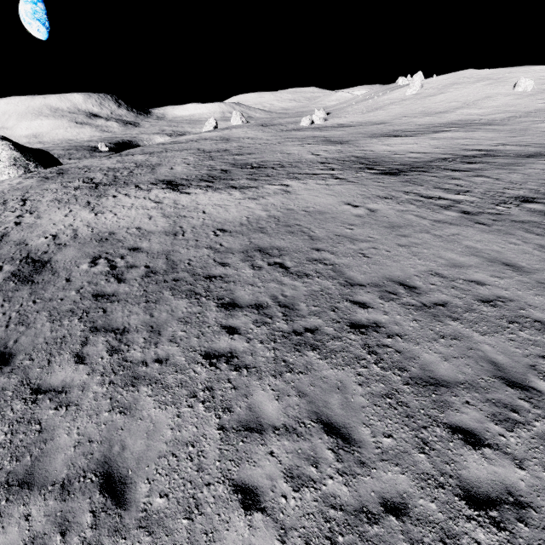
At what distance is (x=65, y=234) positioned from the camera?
1611cm

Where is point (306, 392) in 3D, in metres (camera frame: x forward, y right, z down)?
(6.08, 0.75, 2.67)

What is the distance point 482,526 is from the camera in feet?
13.1

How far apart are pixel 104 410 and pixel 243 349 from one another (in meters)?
3.36

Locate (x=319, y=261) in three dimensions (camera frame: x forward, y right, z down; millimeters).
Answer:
(11086, 1923, -433)

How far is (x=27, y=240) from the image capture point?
1570 cm

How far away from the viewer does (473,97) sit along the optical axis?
2290 inches

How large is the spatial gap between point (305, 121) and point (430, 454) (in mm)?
76824

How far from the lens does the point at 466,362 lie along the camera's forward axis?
6.44 metres

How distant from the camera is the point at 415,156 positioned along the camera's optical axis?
1146 inches

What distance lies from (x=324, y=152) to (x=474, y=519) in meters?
37.2

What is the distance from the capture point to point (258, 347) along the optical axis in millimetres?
7344

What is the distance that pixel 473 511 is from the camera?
4.14 metres

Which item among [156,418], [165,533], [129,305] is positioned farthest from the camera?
[129,305]

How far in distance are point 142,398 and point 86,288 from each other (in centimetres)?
655

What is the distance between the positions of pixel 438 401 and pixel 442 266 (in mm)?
5982

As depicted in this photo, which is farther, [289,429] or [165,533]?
[289,429]

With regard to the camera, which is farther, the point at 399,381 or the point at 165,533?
the point at 399,381

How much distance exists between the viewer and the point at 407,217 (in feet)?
47.5

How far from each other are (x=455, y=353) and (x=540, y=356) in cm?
186

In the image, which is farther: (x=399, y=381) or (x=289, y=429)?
(x=399, y=381)

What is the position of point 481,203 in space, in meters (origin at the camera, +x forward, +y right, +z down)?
(15.40, 11.81, -3.87)

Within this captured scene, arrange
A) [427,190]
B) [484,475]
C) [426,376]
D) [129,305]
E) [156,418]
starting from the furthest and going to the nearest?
[427,190] > [129,305] > [426,376] > [156,418] > [484,475]
